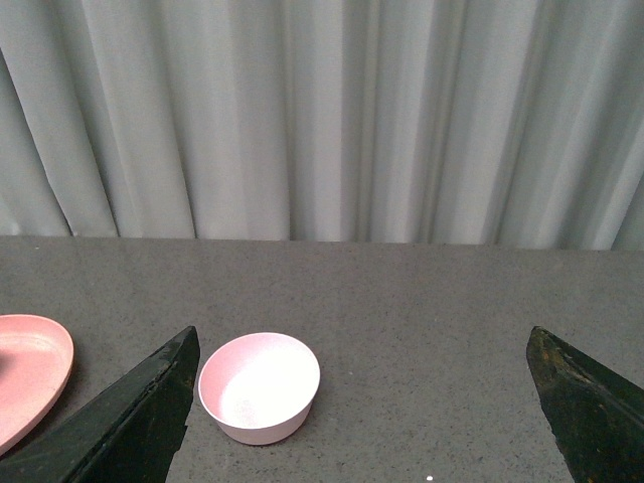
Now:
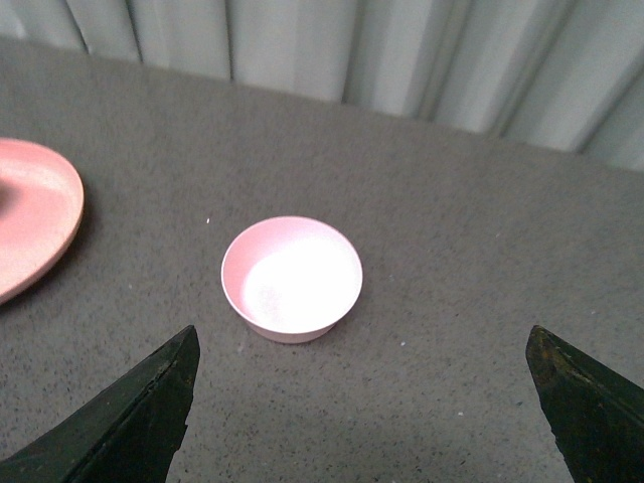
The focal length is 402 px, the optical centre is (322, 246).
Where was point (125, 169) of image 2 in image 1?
[108, 323]
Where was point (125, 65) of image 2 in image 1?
[105, 241]
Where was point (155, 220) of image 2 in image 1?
[137, 361]
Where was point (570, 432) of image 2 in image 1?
on the gripper
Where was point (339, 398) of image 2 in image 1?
out of view
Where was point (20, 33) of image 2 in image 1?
[15, 231]
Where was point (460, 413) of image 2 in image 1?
[429, 477]
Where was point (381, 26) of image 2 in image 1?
[309, 178]
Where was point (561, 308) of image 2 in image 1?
[500, 369]
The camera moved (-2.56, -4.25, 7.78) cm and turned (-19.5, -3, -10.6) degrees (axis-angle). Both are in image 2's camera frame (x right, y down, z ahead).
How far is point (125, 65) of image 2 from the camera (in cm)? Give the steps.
In image 1: (105, 241)
Lens distortion: small
Without the rotation = (105, 241) rotated by (19.5, 3, 10.6) degrees = (133, 59)
Shift in x = 133 - 125 = 8 px, too small to triangulate
Depth ≈ 60.4 cm
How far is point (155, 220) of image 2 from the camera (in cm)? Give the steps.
In image 1: (137, 361)
Lens distortion: small
Without the rotation = (137, 361) rotated by (19.5, 3, 10.6) degrees = (161, 189)
Shift in y = 189 - 220 = -31 px
Pixels from centre = 189 - 246 = -57 px
Depth = (focal length * move down - pixels from centre * move ahead) / shift = (402 * (-4.25) - (-57) * 7.78) / (-31) = (-1708.5 - (-443.46)) / (-31) = -1265.04 / (-31) = 40.8 cm
